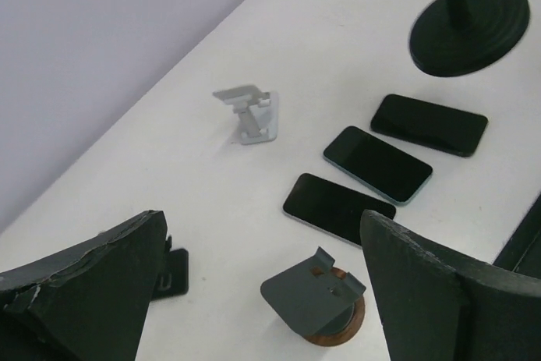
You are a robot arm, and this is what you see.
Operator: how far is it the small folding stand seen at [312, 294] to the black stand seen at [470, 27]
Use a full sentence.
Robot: The black stand seen at [470, 27] lies at a distance from the small folding stand seen at [312, 294] of about 31.7 centimeters.
